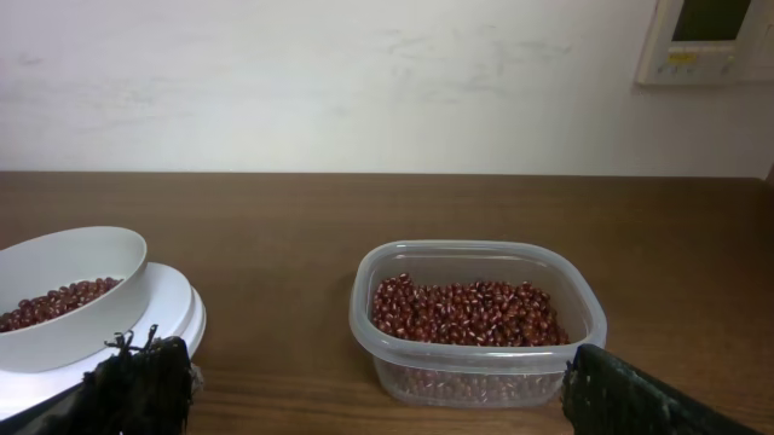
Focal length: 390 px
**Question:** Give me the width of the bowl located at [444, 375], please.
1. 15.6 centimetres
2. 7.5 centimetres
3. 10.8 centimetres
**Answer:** 1. 15.6 centimetres

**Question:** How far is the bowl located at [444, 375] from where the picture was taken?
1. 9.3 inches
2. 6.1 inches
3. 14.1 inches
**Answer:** 1. 9.3 inches

